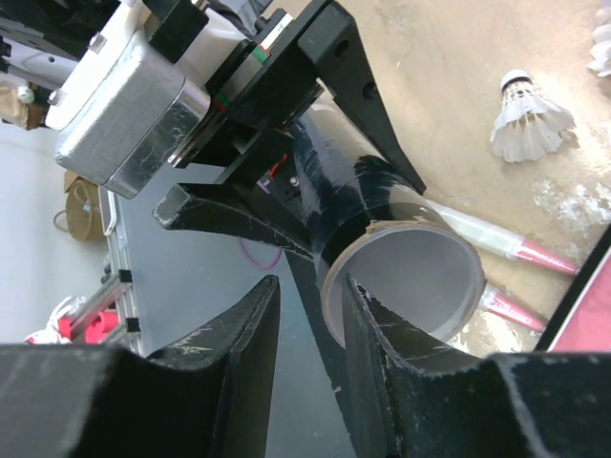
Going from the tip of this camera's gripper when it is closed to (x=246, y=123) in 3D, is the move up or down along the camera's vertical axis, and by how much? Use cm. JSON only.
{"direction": "up", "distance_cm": 6.9}

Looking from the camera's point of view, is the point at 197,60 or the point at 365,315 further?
the point at 197,60

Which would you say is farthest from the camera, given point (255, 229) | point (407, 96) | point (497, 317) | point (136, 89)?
point (407, 96)

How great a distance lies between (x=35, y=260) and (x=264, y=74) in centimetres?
250.4

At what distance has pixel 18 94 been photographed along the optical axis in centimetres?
125.7

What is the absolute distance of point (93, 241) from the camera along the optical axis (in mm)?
2407

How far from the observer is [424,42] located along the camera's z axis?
438mm

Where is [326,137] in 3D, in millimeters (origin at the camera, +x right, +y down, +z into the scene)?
(8, -63, 245)

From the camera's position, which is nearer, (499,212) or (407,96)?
(499,212)

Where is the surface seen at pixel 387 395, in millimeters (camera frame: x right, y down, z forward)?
(12, 26, 60)

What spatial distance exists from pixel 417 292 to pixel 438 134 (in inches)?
11.88

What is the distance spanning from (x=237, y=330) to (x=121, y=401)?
0.053 m

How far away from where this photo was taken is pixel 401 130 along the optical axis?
44.1 centimetres

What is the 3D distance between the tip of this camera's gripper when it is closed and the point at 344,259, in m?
0.017

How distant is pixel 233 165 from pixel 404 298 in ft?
0.379

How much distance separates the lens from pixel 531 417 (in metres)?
0.030

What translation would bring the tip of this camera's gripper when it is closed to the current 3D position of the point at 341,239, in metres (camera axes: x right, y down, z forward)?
(0.013, -0.016, 0.003)

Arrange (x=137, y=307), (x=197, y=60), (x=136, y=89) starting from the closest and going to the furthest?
(x=136, y=89) < (x=197, y=60) < (x=137, y=307)

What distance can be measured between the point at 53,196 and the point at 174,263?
2257 millimetres

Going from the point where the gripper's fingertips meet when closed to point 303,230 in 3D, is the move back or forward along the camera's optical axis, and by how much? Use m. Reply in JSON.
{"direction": "forward", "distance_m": 0.081}

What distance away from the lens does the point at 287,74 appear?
0.529 feet

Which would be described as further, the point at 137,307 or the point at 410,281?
the point at 137,307

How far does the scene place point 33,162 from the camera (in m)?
2.418

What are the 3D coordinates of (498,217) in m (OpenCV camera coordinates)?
(0.180, -0.017, 0.362)

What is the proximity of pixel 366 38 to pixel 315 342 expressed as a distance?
0.399 metres

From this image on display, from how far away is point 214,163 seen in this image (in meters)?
0.206

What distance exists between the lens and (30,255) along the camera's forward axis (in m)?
2.093
